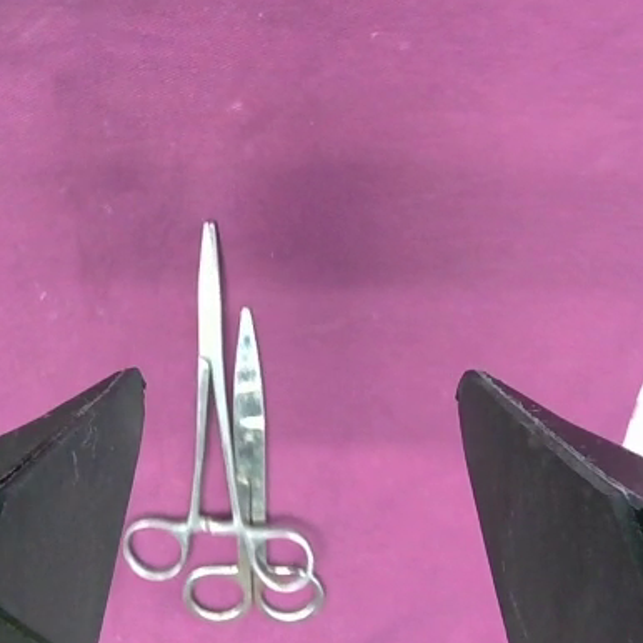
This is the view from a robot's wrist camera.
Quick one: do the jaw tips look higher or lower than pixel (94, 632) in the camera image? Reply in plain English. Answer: The jaw tips are higher in the camera image.
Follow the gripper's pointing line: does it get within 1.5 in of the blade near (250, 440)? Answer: No
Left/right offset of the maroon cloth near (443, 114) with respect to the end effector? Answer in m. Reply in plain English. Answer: To be in line with the maroon cloth near (443, 114), the fingertips should slide 0.04 m right.
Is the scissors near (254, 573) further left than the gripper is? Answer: Yes
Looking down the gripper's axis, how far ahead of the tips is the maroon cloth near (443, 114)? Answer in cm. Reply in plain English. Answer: The forward distance from the fingertips along the gripper's pointing direction to the maroon cloth near (443, 114) is 7 cm.
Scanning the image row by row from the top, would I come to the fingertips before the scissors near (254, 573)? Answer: Yes.
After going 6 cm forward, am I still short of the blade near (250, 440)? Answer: No
